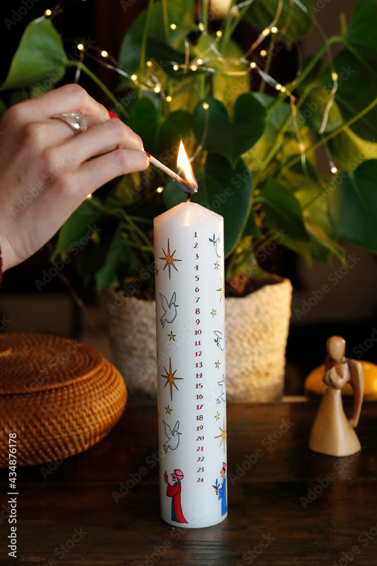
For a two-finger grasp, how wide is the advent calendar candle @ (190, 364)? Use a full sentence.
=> Side to side, the width of the advent calendar candle @ (190, 364) is about 4.5 centimetres.
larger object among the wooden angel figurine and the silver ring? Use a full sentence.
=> When the wooden angel figurine is compared to the silver ring, the one with the greater longest dimension is the wooden angel figurine.
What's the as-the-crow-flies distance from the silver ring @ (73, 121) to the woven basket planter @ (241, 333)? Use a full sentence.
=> Measured point to point, the silver ring @ (73, 121) and the woven basket planter @ (241, 333) are 37.5 centimetres apart.
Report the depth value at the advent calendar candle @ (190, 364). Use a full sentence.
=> The image puts the advent calendar candle @ (190, 364) at a depth of 56.7 centimetres.
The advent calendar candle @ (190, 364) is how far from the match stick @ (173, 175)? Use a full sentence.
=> The 3D distance between the match stick @ (173, 175) and the advent calendar candle @ (190, 364) comes to 12.9 centimetres.
